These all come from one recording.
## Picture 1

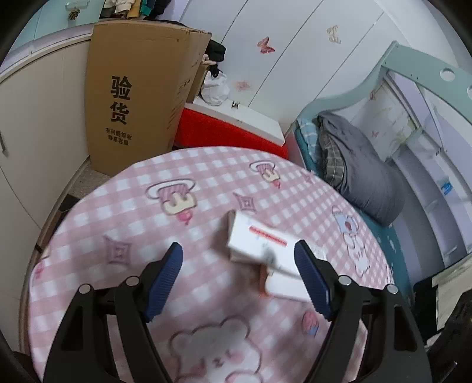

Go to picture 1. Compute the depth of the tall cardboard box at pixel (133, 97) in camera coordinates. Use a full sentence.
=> Looking through the camera, the tall cardboard box at pixel (133, 97) is about 54 cm away.
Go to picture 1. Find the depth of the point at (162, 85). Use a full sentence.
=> The range from the camera to the point at (162, 85) is 52 cm.
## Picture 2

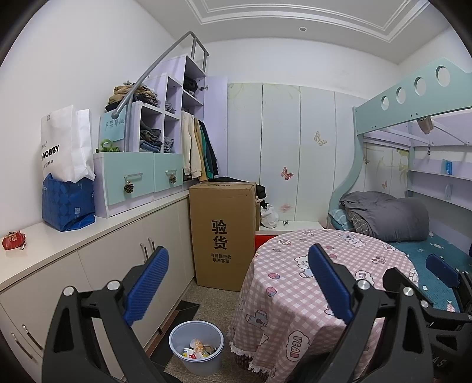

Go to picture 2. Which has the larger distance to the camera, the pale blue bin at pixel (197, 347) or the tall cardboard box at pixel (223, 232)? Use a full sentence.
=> Of the pale blue bin at pixel (197, 347) and the tall cardboard box at pixel (223, 232), the one sitting further away is the tall cardboard box.
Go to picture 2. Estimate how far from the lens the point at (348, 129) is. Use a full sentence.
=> By my estimate, the point at (348, 129) is 159 cm from the camera.
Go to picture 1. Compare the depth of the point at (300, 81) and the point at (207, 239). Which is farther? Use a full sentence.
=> Comparing how far the point at (300, 81) and the point at (207, 239) are from the camera, the farther is the point at (300, 81).
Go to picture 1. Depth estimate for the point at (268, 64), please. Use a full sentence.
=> The estimated depth of the point at (268, 64) from the camera is 99 cm.
